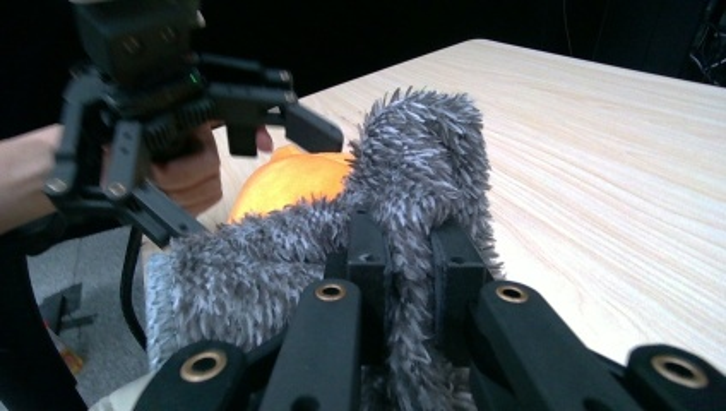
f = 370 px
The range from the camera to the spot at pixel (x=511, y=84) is 49.0 centimetres.
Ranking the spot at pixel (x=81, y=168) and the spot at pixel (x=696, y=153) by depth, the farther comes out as the spot at pixel (x=696, y=153).
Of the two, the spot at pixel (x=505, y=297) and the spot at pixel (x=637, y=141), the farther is the spot at pixel (x=637, y=141).
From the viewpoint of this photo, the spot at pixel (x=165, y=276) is 8.4 centimetres away.
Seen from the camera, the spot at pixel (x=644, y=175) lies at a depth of 31.0 centimetres.
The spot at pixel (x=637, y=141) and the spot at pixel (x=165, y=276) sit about 41.1 centimetres from each other.
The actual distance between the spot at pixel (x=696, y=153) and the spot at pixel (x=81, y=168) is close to 44.7 centimetres.
